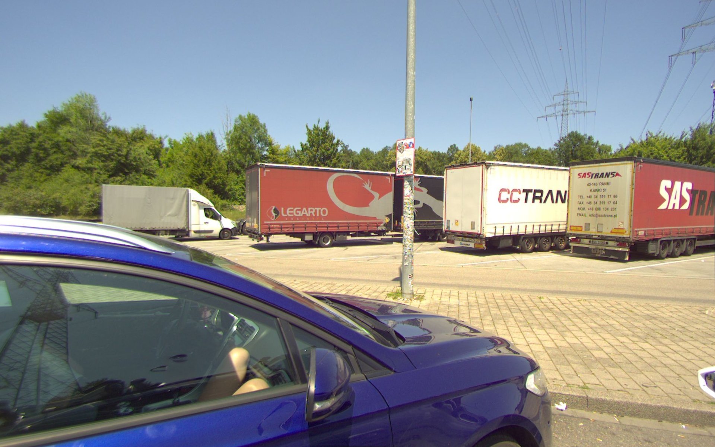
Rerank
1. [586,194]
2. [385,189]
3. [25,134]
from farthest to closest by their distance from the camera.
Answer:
[25,134] > [385,189] > [586,194]

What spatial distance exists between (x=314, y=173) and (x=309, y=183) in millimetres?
520

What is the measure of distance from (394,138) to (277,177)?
12.0 m

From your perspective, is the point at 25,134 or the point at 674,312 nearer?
the point at 674,312

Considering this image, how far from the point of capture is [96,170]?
119 feet

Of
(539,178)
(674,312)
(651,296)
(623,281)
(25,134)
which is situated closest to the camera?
(674,312)

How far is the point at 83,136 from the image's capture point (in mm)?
42416

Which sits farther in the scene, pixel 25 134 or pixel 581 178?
pixel 25 134

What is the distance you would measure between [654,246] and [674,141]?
29.9 m

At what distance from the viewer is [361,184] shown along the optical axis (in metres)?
20.1

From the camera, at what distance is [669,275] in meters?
11.1

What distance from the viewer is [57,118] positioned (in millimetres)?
43477

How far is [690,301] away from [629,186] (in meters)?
9.55

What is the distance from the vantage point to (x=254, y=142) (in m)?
40.9

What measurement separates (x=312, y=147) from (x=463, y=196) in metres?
29.8

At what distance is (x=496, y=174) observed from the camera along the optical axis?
16158 mm

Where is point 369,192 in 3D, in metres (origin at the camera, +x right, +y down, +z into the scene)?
(0.55, -1.84, 20.45)

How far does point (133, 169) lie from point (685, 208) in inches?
1720

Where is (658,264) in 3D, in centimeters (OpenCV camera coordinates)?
(1096, 134, 1346)

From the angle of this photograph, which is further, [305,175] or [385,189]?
[385,189]

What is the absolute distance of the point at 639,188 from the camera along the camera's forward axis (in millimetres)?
14544

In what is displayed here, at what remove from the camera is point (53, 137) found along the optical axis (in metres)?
42.2

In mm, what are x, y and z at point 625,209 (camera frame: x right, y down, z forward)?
(10142, -621, 14041)
